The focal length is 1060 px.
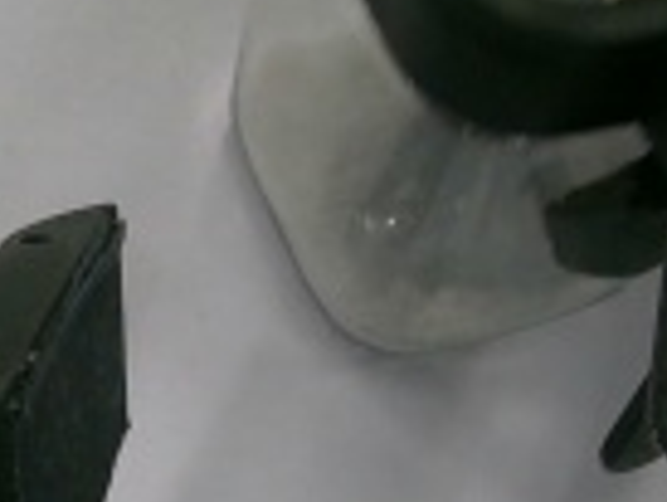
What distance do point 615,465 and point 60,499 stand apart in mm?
146

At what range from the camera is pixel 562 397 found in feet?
0.693

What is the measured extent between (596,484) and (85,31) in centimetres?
13.7

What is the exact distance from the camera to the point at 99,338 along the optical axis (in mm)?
96

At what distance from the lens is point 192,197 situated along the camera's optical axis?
20.7 cm

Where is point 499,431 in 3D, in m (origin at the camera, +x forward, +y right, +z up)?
(0.203, 0.031, -0.035)

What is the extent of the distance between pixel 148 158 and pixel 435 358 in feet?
0.225

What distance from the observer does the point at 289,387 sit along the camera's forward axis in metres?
0.194

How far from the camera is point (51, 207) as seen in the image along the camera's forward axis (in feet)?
0.646

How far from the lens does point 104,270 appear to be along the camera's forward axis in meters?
0.097

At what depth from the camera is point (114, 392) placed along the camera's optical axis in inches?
4.12

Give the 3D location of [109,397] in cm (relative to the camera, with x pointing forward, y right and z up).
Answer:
(10.2, -2.2, -1.4)

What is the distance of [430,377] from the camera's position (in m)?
0.204

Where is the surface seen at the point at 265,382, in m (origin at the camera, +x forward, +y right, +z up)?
(0.193, -0.013, -0.024)

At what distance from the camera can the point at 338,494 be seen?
7.37 inches

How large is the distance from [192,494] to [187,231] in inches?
2.03

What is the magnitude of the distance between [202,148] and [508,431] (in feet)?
0.269

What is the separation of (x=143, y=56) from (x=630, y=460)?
0.417ft
